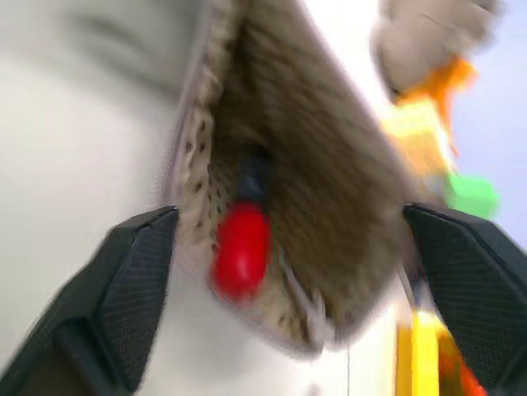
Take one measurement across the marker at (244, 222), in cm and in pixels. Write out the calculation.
Real size ≈ 1.8 cm
Edge pixels: (223, 219), (270, 226)
Size in pixels = √((270 − 223)² + (226 − 219)²) = 48 px
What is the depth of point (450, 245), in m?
0.078
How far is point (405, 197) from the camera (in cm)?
11.0
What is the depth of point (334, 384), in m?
0.256
